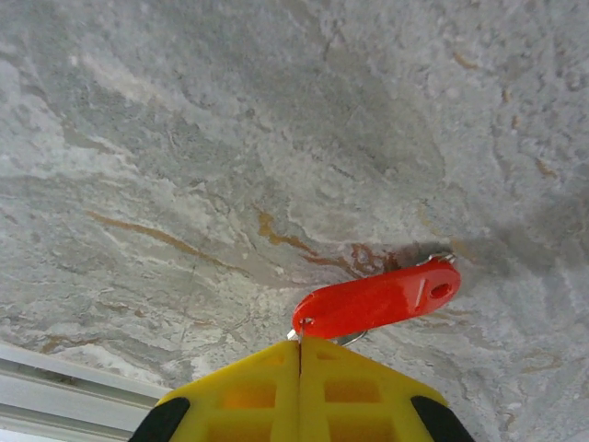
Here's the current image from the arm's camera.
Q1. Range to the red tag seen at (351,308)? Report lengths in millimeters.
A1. Approximately 102 mm.

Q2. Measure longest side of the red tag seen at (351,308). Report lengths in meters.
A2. My estimate is 0.049 m.

